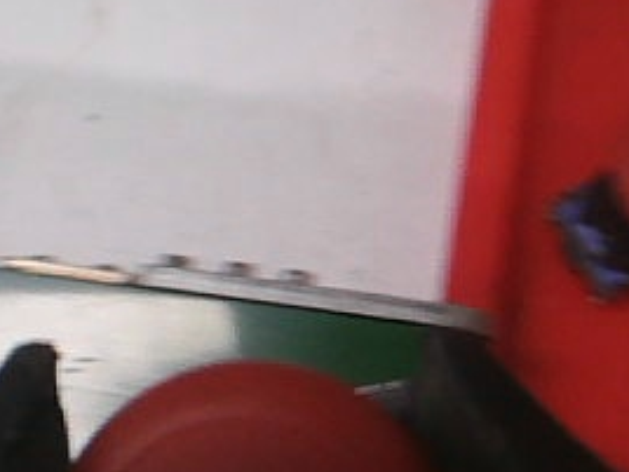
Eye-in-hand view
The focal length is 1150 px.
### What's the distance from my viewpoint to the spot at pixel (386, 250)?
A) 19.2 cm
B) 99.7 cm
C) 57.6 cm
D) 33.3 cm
D

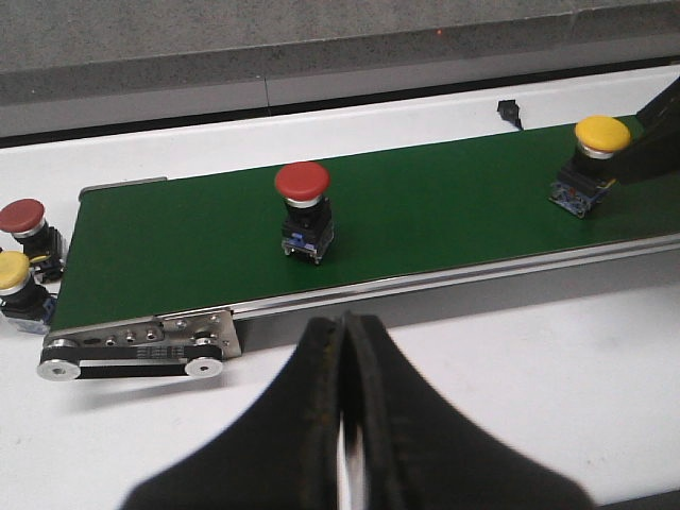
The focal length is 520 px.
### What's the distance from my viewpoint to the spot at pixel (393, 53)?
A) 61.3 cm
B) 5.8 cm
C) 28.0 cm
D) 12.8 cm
A

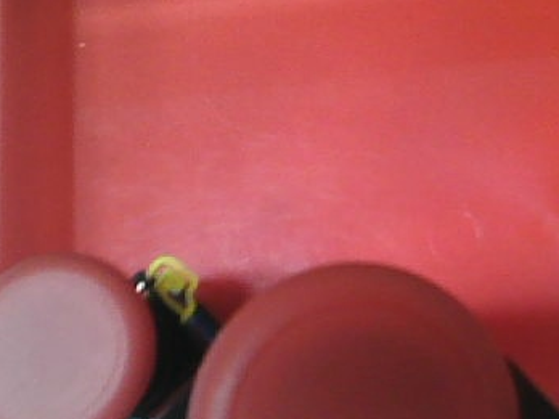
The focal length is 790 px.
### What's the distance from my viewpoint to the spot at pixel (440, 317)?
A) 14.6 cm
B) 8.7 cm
B

